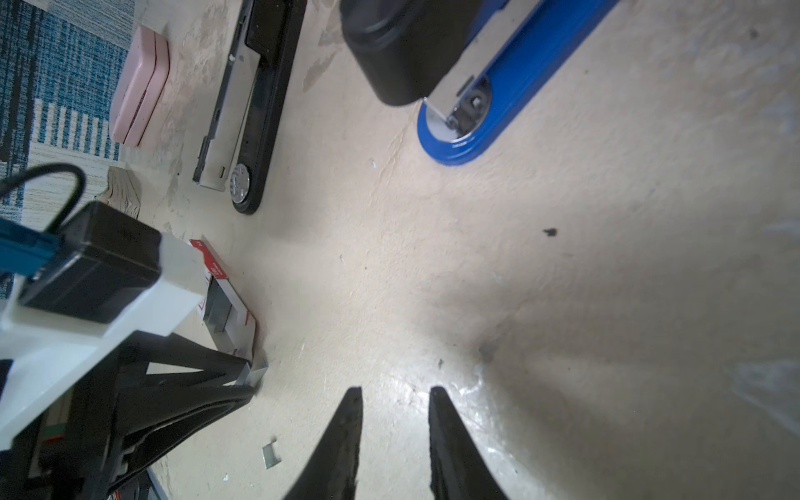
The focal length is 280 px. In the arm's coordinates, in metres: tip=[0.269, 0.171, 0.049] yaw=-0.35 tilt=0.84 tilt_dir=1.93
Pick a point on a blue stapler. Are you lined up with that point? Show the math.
Blue stapler: at (528, 65)
Going straight down, the gripper lands at: (440, 379)
Offset right in the picture: about 0.045 m
Offset up in the picture: about 0.111 m
Picture right, in the arm's axes = (cos(yaw), sin(yaw)) = (cos(-0.35), sin(-0.35)) = (0.939, -0.343)
Picture up, in the arm's axes = (-sin(yaw), cos(yaw)) = (0.343, 0.939)
Move = offset right * picture right + offset up * picture up = 0.045 * (0.939, -0.343) + 0.111 * (0.343, 0.939) = (0.080, 0.089) m
New position = tip + move = (0.269, 0.171) + (0.080, 0.089) = (0.349, 0.260) m
Length of the move = sqrt(0.080^2 + 0.089^2) = 0.120 m
Lined up (within 0.02 m)? 0.120 >= 0.02, so no
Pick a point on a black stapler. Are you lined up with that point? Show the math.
Black stapler: at (268, 108)
Going straight down, the gripper lands at: (440, 379)
Offset right in the picture: about -0.128 m
Offset up in the picture: about 0.159 m
Picture right, in the arm's axes = (cos(yaw), sin(yaw)) = (cos(-0.35), sin(-0.35)) = (0.939, -0.343)
Picture up, in the arm's axes = (-sin(yaw), cos(yaw)) = (0.343, 0.939)
Move = offset right * picture right + offset up * picture up = -0.128 * (0.939, -0.343) + 0.159 * (0.343, 0.939) = (-0.066, 0.193) m
New position = tip + move = (0.269, 0.171) + (-0.066, 0.193) = (0.203, 0.364) m
Length of the move = sqrt((-0.066)^2 + 0.193^2) = 0.204 m
Lined up (within 0.02 m)? 0.204 >= 0.02, so no
